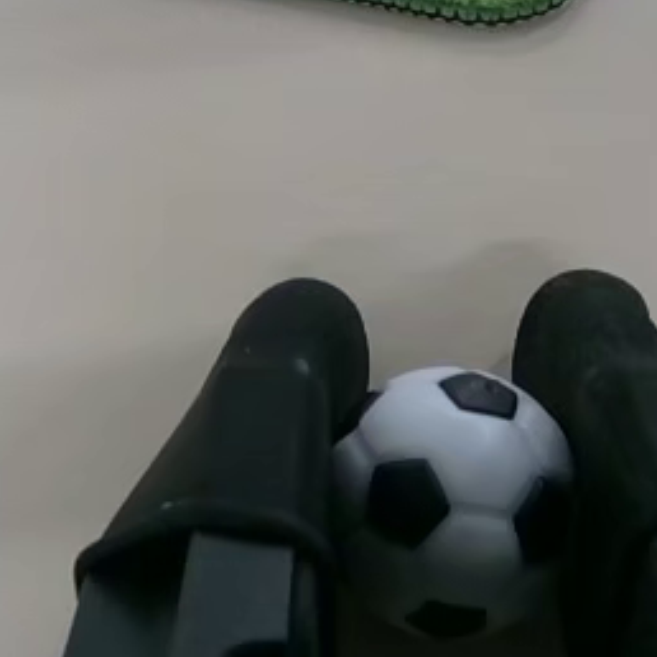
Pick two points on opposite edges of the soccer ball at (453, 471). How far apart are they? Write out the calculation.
Actual size ≈ 2.2 cm
Opposite edges: (453, 367), (453, 637)
Size in pixels = 637 - 367 = 270 px
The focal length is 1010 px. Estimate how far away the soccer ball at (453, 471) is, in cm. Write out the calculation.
Distance from the camera = focal length · actual size / size in pixels = 1010 · 2.2 / 270 = 8.2 cm
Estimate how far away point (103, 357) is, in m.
0.110
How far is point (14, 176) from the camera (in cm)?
12.7
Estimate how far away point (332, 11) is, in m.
0.143
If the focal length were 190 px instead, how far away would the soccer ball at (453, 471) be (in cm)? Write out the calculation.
Distance from the camera = focal length · actual size / size in pixels = 190 · 2.2 / 270 = 1.5 cm
